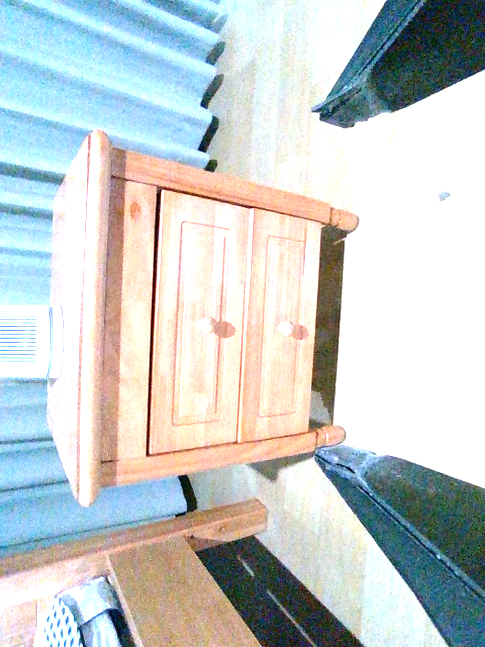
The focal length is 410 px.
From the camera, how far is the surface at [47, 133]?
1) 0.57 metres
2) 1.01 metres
2

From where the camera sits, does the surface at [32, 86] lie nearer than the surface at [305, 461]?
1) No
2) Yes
1

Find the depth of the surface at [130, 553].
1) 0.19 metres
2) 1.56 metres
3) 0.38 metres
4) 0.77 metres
4

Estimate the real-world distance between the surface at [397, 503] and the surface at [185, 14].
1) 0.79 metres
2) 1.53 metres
2

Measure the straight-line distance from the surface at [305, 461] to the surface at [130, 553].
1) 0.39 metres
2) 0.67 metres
1

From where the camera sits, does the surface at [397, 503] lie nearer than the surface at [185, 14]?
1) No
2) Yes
2

